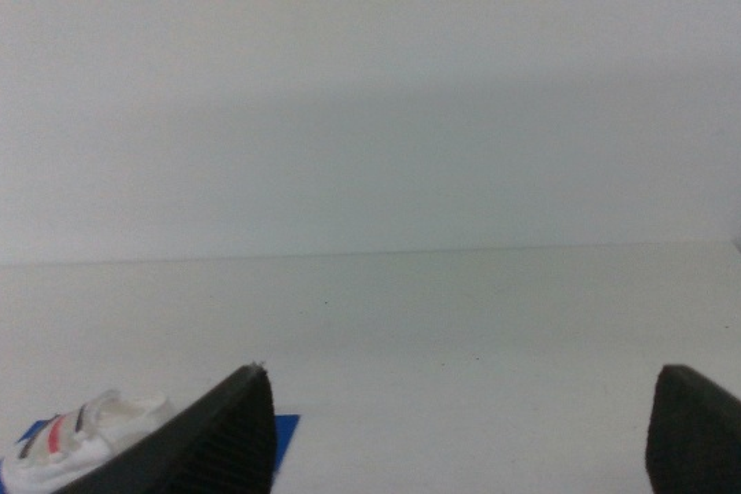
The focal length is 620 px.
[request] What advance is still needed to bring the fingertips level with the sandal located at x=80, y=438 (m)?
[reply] Approximately 0.206 m
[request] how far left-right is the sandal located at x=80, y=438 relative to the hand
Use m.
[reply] Left: 0.213 m
